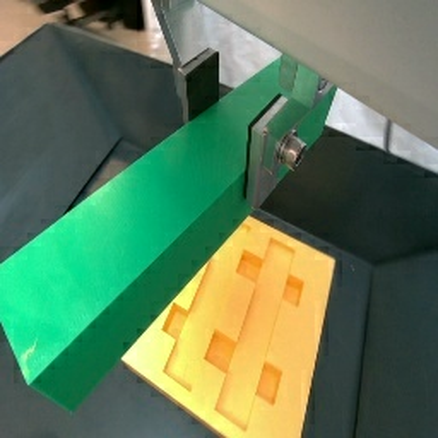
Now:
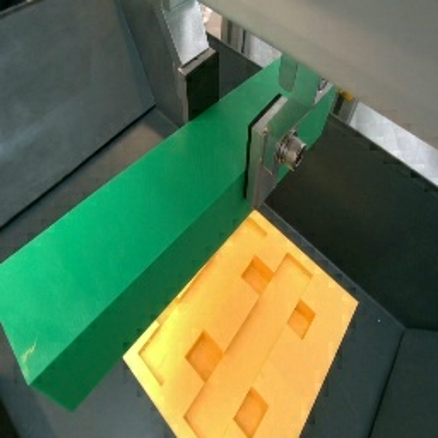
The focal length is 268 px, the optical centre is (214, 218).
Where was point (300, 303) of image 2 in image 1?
[289, 277]
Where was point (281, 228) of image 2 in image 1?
[259, 217]
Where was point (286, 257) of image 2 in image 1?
[270, 242]
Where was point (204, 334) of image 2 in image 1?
[216, 333]
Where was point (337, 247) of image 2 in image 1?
[309, 218]
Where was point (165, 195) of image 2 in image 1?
moved
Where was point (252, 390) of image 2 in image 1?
[266, 364]
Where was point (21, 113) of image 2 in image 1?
out of view
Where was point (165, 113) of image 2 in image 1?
[132, 143]
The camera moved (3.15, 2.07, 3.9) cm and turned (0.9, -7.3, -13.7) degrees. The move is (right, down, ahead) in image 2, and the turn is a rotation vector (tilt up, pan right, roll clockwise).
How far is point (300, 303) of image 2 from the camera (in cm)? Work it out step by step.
Same point in image 1: (289, 277)
Lens distortion: small, but non-square pixels can throw off triangulation
Estimated depth ≈ 34.3 cm
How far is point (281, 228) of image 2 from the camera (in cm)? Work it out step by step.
Same point in image 1: (259, 217)
Lens distortion: small
Without the rotation = (259, 217) rotated by (-0.9, 7.3, 13.7) degrees = (293, 236)
Disparity in x = 293 - 281 = 12 px
Pixels from centre = 293 - 214 = 79 px
Depth = (focal length · move right - pixels from centre · move ahead) / disparity = (268 · 3.15 - 79 · 3.9) / 12 = (844.2 - 308.1) / 12 = 536.1 / 12 = 44.7 cm
